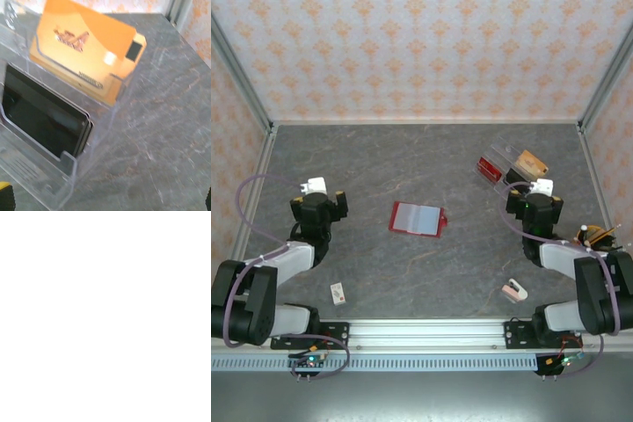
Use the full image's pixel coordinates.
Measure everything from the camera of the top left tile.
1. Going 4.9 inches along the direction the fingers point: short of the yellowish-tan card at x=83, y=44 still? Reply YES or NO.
NO
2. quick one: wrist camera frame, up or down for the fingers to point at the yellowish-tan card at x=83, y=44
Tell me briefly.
Up, in its own frame.
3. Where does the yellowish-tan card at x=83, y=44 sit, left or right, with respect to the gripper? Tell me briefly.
My answer: left.
